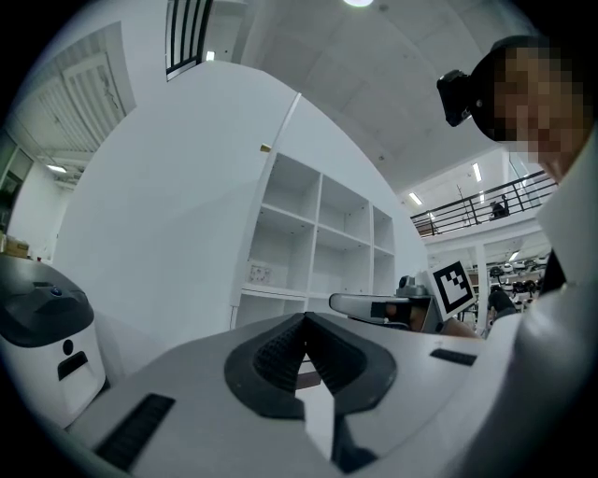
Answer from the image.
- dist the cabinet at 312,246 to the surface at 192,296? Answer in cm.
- 60.4cm
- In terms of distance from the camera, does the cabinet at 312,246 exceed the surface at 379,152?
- no
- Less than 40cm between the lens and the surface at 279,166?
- no
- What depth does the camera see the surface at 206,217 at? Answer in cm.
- 63.3cm
